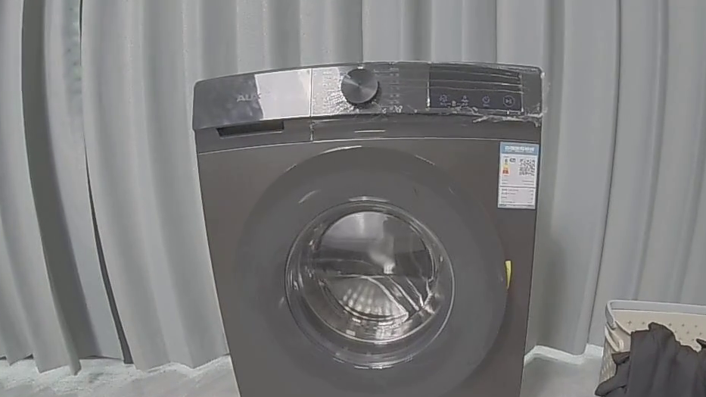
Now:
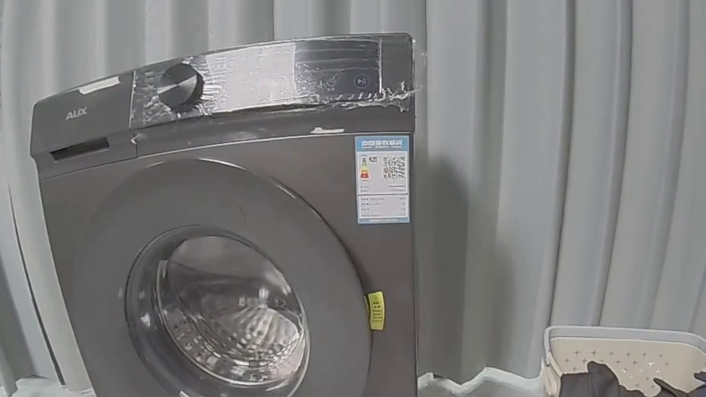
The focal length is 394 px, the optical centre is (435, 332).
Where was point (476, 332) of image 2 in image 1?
[535, 309]
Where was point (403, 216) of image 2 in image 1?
[530, 204]
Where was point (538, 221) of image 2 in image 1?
[588, 215]
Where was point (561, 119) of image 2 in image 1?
[610, 128]
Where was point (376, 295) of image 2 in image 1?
[507, 264]
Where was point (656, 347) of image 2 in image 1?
[692, 319]
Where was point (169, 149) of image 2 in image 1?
[346, 138]
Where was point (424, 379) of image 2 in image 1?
hidden
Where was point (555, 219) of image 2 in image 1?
[603, 213]
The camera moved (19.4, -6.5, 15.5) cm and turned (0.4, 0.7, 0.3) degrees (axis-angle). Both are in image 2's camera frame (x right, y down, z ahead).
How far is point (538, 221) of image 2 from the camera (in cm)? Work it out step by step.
Same point in image 1: (588, 215)
Lens distortion: too large to triangulate
Depth by eye ≈ 107.0 cm
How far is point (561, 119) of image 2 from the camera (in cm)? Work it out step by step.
Same point in image 1: (610, 128)
Lens distortion: too large to triangulate
Depth by eye ≈ 92.9 cm
